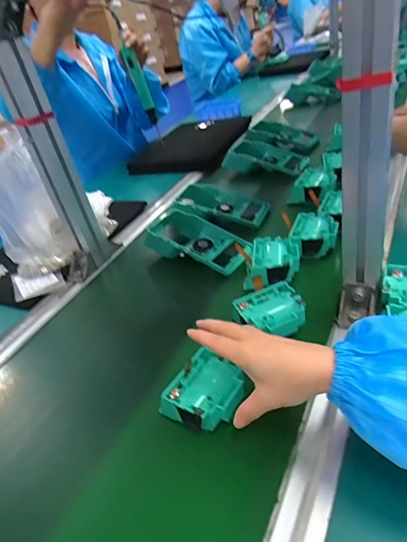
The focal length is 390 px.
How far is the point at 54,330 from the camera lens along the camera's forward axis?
2.446 ft

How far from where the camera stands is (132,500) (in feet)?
2.595

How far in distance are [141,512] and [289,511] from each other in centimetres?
58.8

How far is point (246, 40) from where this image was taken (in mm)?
2147

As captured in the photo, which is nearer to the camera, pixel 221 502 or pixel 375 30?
pixel 375 30

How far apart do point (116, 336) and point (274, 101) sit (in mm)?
1075

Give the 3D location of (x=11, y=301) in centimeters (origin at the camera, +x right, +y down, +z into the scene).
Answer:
(-30.6, 4.8, 62.5)

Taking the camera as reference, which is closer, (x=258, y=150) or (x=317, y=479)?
(x=317, y=479)

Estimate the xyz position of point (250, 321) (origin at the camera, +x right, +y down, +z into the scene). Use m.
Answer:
(0.054, 0.058, 0.452)

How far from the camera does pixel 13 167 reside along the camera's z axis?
61.0cm

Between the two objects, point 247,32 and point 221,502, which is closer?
point 221,502

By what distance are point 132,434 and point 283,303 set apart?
0.523m

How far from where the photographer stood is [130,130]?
132.6 cm

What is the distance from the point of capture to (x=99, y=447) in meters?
0.809

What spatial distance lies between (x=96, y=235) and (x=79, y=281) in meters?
0.084

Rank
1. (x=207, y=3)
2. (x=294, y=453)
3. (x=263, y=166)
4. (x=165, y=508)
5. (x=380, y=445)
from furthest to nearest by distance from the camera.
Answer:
1. (x=207, y=3)
2. (x=263, y=166)
3. (x=165, y=508)
4. (x=294, y=453)
5. (x=380, y=445)

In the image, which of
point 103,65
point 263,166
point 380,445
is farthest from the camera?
point 103,65

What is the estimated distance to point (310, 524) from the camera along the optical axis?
11.96 inches

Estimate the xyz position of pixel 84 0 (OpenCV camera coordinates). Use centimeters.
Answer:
(-22.3, -50.5, 73.1)

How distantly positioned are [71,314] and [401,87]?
4.030ft

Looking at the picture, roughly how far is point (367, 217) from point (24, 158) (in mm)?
515

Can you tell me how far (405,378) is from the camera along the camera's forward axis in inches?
10.62

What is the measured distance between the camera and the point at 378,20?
31.0 centimetres
